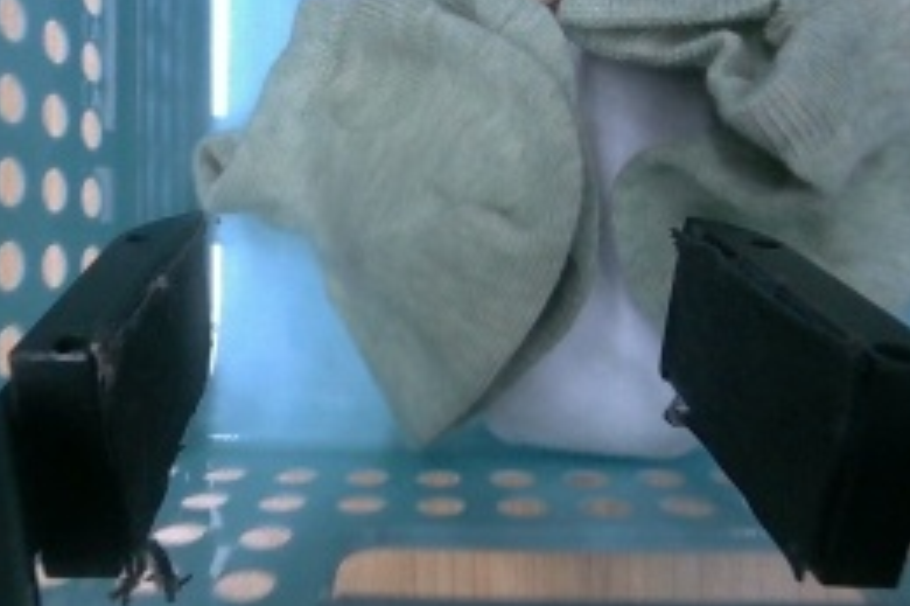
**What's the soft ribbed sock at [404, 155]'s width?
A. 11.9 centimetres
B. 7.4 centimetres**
B

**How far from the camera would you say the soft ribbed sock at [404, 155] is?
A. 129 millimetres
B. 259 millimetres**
A

